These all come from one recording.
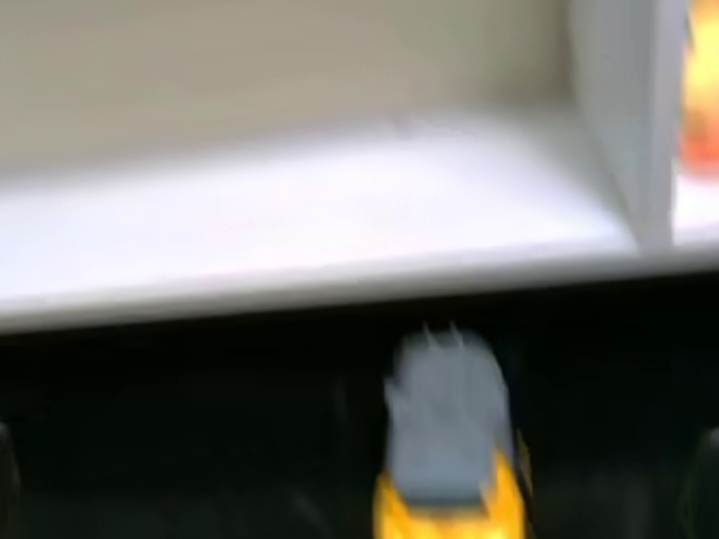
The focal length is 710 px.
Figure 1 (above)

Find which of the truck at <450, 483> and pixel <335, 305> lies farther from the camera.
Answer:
pixel <335, 305>
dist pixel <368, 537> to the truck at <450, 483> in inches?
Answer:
3.2
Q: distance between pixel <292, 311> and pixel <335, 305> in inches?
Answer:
1.2
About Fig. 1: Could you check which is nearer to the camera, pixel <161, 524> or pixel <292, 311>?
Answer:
pixel <161, 524>
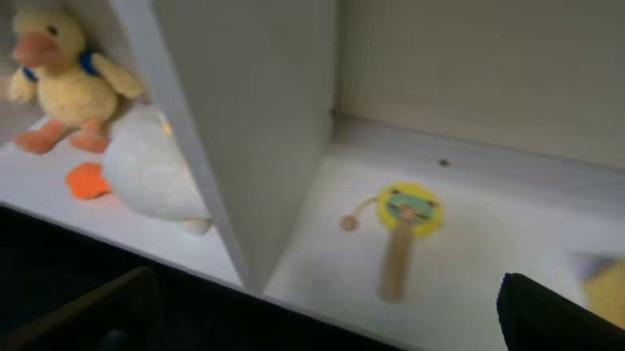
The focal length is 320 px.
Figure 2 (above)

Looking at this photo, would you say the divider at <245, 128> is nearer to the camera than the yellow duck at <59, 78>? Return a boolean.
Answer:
true
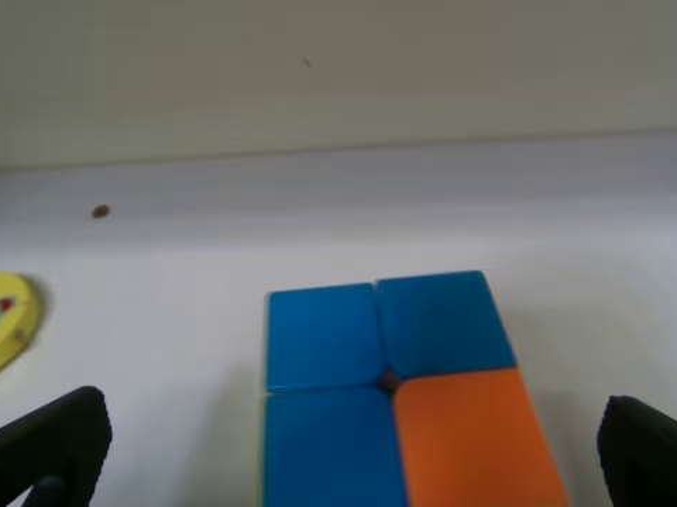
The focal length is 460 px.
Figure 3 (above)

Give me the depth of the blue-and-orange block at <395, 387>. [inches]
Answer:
3.7
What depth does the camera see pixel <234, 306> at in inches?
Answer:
6.8
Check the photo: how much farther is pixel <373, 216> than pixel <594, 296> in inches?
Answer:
1.3
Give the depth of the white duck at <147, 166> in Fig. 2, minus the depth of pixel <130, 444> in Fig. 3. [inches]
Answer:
4.8
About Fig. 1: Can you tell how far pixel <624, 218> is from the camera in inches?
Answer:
14.2
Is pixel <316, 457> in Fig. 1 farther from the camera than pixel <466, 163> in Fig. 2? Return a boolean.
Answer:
true
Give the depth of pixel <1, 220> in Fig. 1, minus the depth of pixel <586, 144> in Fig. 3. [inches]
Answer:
10.2
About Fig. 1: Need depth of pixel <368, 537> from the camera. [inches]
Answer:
13.4
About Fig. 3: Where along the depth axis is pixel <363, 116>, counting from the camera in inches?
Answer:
8.5
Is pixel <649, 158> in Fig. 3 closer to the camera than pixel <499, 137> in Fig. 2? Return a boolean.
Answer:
true
